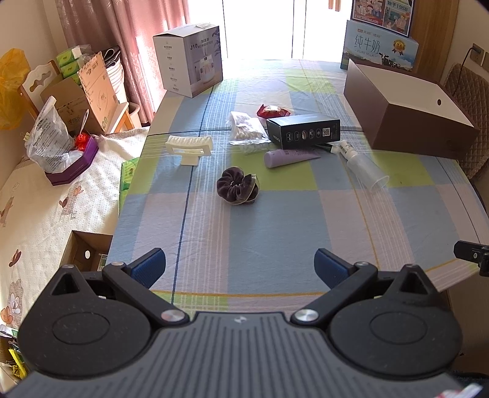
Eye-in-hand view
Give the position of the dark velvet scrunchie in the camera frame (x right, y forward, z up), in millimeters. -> -2, 340, 9
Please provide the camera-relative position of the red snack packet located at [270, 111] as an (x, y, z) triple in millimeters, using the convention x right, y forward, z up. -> 69, 486, 188
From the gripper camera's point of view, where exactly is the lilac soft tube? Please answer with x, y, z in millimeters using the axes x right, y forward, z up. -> 63, 394, 65
